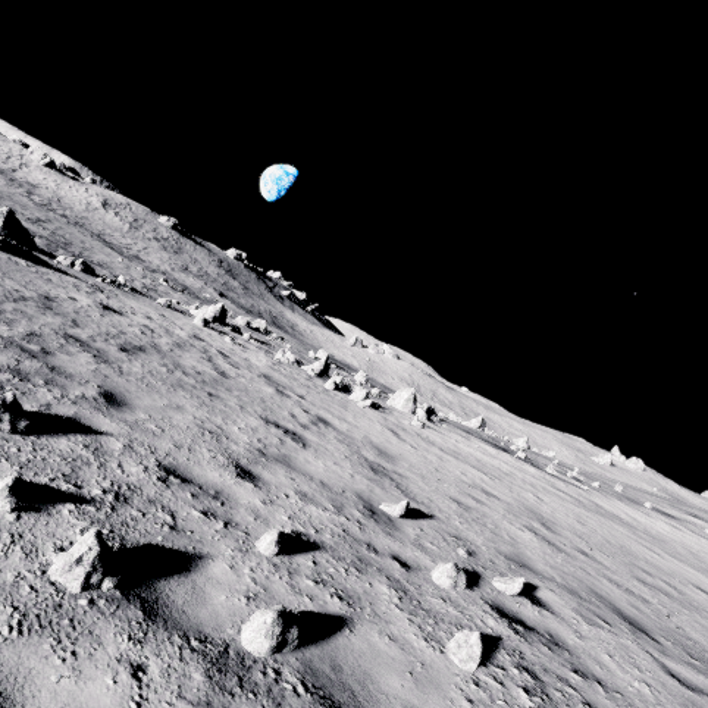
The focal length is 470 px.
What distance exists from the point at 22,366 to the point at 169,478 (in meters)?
3.23

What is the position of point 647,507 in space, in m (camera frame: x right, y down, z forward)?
(12.60, 6.64, 18.56)

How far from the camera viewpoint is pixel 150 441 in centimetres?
606

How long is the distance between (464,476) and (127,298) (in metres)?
16.4

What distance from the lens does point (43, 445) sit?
190 inches

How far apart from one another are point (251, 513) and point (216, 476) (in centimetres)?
86

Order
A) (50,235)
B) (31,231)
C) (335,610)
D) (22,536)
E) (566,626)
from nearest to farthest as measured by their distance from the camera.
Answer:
1. (22,536)
2. (335,610)
3. (566,626)
4. (31,231)
5. (50,235)

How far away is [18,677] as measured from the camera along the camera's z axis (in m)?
2.36

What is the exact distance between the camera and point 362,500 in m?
7.01

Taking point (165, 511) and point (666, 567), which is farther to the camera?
point (666, 567)

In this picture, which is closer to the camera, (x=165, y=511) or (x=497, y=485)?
(x=165, y=511)

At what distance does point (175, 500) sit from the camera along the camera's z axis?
4778 millimetres

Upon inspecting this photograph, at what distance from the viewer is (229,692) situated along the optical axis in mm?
2695

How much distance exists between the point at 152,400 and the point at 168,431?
53.3 inches

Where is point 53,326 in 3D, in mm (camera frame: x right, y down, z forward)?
(-5881, -466, 10053)

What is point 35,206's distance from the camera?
172ft

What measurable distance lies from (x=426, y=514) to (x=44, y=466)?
534 centimetres

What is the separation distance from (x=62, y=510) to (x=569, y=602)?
627 centimetres

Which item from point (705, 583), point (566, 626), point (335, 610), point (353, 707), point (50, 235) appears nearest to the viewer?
point (353, 707)

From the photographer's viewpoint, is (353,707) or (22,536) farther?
(22,536)

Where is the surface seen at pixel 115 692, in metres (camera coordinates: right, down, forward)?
(-1.22, 1.76, 2.45)

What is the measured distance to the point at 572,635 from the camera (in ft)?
17.2

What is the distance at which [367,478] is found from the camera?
27.3 ft
